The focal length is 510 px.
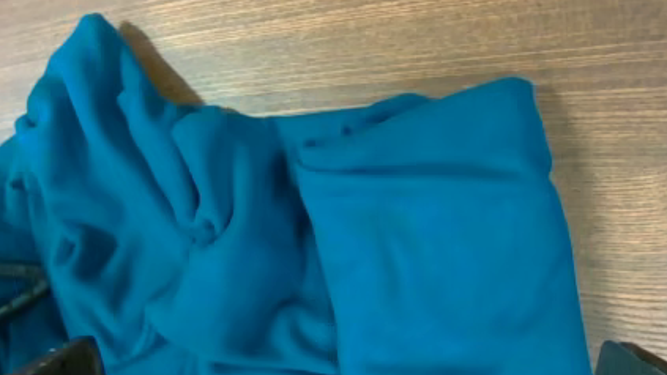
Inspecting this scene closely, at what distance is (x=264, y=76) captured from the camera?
0.345 metres

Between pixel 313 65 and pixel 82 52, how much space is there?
15.6 centimetres

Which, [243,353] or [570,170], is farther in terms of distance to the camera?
[243,353]

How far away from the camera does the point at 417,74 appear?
0.313m

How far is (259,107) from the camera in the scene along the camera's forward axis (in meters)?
0.343

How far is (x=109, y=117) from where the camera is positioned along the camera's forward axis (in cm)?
34.8

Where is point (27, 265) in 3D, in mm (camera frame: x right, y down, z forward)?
(-202, 52, 350)

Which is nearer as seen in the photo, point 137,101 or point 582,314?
point 582,314

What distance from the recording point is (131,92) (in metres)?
0.347

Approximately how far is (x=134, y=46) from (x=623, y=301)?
1.186 feet

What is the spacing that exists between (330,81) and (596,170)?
0.168m

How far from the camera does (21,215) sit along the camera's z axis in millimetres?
371

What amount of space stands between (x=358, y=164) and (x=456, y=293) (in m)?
0.085

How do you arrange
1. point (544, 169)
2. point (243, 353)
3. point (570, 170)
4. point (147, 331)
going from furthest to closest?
1. point (147, 331)
2. point (243, 353)
3. point (570, 170)
4. point (544, 169)

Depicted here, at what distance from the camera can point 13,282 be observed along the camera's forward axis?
351mm

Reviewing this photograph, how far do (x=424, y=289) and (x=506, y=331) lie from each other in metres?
0.045

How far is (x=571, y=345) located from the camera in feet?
0.797

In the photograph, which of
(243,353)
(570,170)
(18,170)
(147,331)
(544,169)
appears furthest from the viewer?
(18,170)

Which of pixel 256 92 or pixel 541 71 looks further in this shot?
pixel 256 92

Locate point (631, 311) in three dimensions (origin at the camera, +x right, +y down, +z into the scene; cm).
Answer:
(15.7, 6.5, 26.1)

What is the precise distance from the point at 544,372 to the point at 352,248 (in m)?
0.114

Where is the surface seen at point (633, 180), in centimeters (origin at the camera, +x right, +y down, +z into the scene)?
(16.3, -0.4, 26.8)

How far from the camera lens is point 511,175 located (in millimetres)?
252
